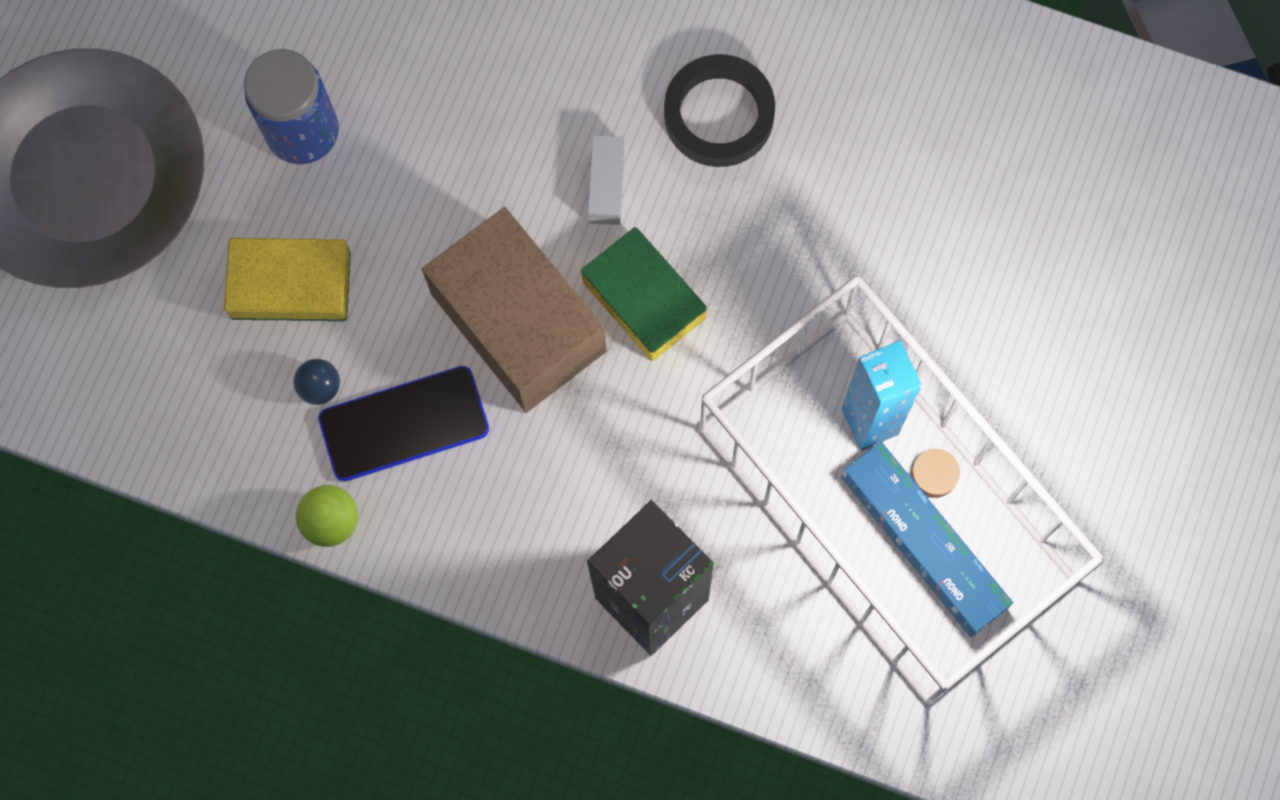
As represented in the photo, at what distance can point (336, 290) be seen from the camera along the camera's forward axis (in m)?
1.94

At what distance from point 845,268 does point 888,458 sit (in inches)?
7.83

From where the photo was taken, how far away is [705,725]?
250.6 cm

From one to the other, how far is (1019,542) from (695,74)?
54.1 centimetres

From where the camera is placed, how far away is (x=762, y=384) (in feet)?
6.34

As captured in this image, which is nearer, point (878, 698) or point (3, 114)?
point (878, 698)

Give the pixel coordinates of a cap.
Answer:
[936, 472]

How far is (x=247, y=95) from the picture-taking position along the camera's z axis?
1885 millimetres

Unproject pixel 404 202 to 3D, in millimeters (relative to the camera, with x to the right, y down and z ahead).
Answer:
(-226, -190, 1988)

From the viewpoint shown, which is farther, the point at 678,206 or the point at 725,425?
the point at 678,206

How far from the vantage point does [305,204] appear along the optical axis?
1.99m

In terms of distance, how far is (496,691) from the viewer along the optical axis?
8.265ft

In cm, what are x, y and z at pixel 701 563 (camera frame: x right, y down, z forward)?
(5.0, 13.3, 168.6)

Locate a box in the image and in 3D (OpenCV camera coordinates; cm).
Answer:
(881, 395), at (20.3, -0.4, 174.3)

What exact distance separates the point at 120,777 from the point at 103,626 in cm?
18.6

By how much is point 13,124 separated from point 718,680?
864mm

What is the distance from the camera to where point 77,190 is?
6.533 ft

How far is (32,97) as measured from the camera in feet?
6.58
